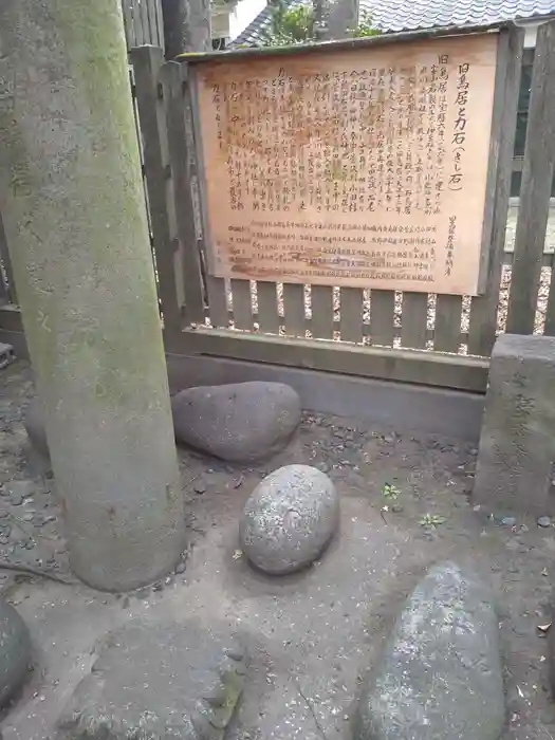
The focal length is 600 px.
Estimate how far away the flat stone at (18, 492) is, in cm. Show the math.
Edges: (2, 492), (34, 492)
Real size ~ 19.4 cm
Size in the image = 34 - 2 = 32 px
Distance from the camera = focal length * real size / size in the image = 600 * 19.4 / 32 = 363.8 cm
